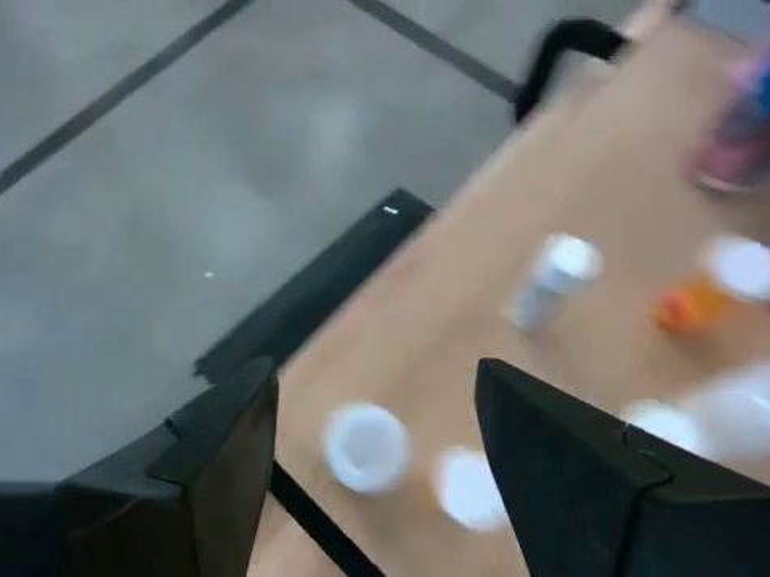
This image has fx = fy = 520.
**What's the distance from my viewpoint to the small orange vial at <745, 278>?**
It's 21.6 centimeters away.

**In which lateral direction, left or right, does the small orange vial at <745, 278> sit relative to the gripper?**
I'd say right.

